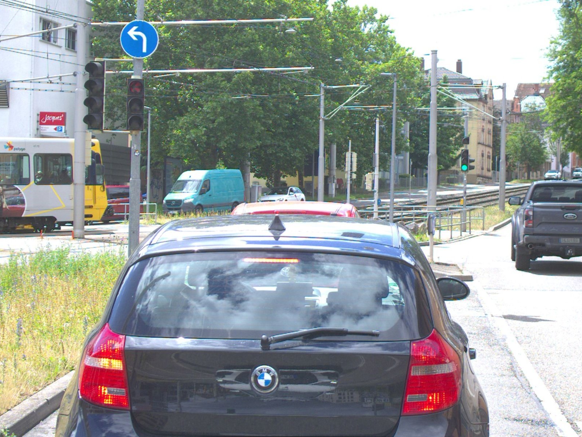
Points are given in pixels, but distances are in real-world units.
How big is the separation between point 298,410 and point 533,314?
12.4 metres

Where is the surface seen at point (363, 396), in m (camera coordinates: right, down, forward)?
(0.25, 0.62, 4.36)

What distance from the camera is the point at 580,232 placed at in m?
23.8

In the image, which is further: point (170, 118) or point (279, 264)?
point (170, 118)

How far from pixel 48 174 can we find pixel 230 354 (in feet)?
135

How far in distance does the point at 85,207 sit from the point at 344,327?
41315mm

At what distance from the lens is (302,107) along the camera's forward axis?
7744cm

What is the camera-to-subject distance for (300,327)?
487cm

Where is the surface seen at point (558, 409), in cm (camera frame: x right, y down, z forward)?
(195, 138, 914)

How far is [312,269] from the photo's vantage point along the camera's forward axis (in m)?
4.64

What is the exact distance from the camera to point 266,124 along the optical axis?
237 ft

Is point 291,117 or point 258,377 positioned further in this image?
point 291,117

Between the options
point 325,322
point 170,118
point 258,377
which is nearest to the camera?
point 258,377

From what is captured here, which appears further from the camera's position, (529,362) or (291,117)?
(291,117)

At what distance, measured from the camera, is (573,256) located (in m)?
24.6

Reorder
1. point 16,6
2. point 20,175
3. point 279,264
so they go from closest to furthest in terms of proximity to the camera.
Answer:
point 279,264
point 20,175
point 16,6

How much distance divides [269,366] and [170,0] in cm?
7553

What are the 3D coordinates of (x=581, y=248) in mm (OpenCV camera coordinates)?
(5507, 561, 23723)

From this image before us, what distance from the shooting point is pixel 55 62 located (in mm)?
69637

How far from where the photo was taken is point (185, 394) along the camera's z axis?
14.5ft

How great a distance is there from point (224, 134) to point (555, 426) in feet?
218

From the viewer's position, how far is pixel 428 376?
452 cm

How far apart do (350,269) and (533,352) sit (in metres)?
8.33
